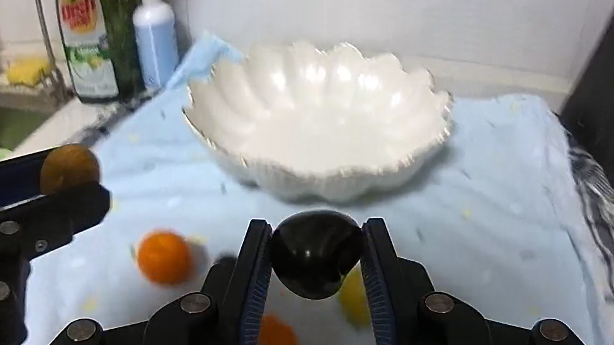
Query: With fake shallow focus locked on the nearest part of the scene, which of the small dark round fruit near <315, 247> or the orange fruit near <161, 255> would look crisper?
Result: the small dark round fruit
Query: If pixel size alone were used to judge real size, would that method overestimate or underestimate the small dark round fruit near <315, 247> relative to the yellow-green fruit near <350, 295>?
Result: overestimate
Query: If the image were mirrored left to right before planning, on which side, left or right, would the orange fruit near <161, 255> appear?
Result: right
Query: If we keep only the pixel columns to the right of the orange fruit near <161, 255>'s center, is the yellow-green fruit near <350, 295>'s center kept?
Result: yes
